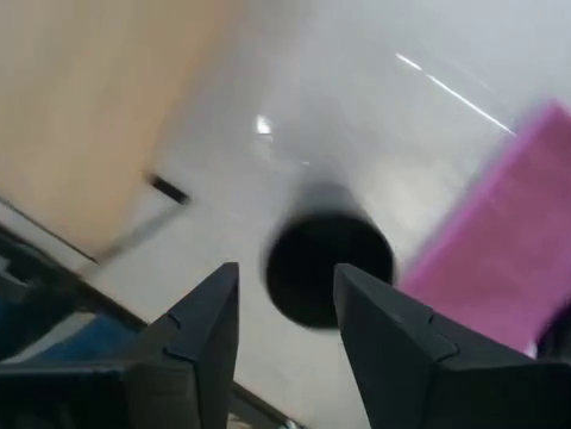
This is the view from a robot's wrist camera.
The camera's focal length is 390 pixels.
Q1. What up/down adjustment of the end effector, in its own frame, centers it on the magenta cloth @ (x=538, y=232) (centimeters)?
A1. 6.7 cm down

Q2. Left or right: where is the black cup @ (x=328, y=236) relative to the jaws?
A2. right

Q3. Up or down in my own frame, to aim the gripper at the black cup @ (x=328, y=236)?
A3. down

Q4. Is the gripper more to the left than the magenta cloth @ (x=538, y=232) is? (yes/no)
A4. yes

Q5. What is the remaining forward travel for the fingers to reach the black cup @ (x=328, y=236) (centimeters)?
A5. approximately 10.6 cm

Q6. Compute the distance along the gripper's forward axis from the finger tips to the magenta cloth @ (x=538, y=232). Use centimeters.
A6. approximately 19.1 cm

